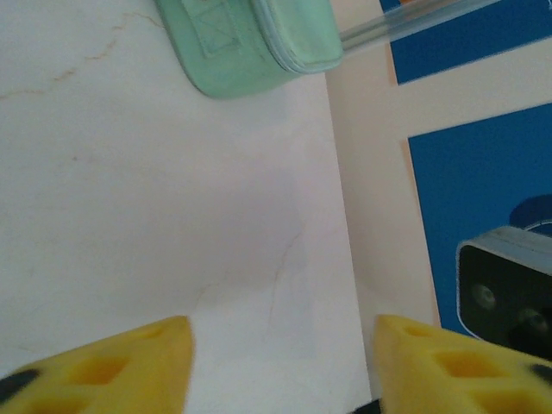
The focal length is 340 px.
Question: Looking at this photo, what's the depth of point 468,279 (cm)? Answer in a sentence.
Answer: I'd say 13.3 centimeters.

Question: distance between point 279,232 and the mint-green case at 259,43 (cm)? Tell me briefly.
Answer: approx 20.1 centimeters

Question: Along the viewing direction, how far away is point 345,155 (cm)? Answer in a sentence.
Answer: That's 71.2 centimeters.

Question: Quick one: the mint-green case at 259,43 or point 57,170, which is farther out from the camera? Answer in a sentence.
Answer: The farther one is the mint-green case at 259,43.

